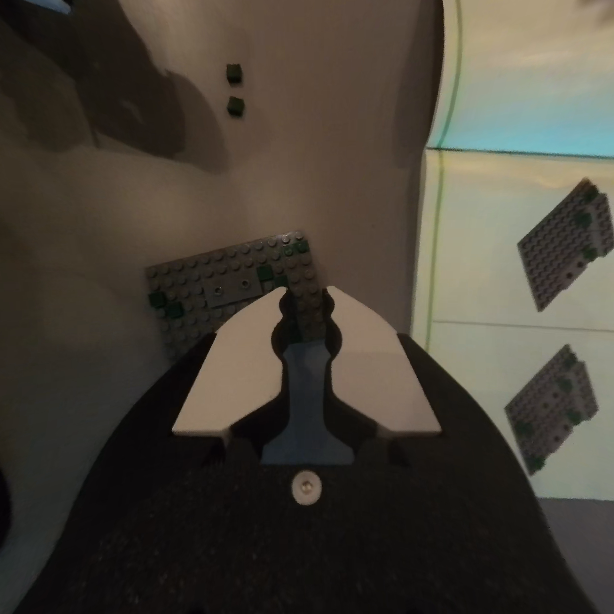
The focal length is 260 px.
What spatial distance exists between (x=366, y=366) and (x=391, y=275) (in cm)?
8.8

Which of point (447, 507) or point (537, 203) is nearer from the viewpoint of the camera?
point (447, 507)

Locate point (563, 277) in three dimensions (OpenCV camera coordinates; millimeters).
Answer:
(148, -17, 149)

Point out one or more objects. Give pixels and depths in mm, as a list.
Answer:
- long grey studded plate (307,309): 148 mm

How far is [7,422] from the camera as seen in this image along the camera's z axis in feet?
0.513

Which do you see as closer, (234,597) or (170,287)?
(234,597)

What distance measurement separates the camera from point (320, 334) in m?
0.147

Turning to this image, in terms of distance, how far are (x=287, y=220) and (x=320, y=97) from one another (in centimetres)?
7.6

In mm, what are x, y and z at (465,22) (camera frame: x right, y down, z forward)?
(83, -148, 134)

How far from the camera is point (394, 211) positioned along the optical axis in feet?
0.504

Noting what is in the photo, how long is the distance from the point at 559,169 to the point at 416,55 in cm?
10.6

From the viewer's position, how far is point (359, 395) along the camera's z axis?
7.2 centimetres

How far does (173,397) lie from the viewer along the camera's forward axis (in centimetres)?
7.1

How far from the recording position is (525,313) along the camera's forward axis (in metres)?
0.150

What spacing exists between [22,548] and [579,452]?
338 mm

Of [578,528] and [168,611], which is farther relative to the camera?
[578,528]

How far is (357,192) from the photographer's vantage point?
15.4 cm

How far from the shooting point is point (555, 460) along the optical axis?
0.151m
